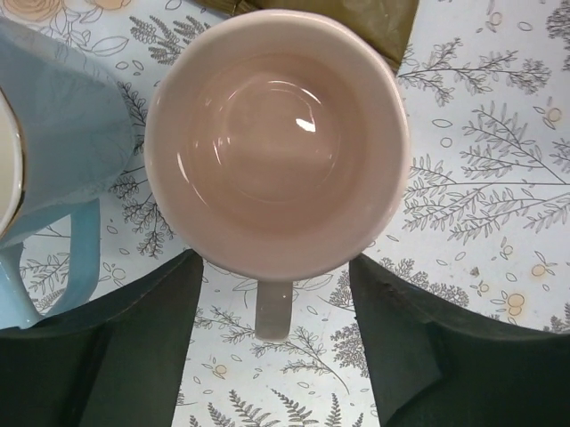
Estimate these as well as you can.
Imagine showing someone this image flipped left-to-right; which object would they see farther left, the pinkish-white mug at column 351, row 182 or the blue mug at column 66, row 129? Answer in JSON.
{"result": "the pinkish-white mug"}
With x counting up from the image's left edge, would assigning the pinkish-white mug at column 351, row 182's x to the blue mug at column 66, row 129 by mistake give an x that is too large or too small? Answer in JSON.
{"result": "too large"}
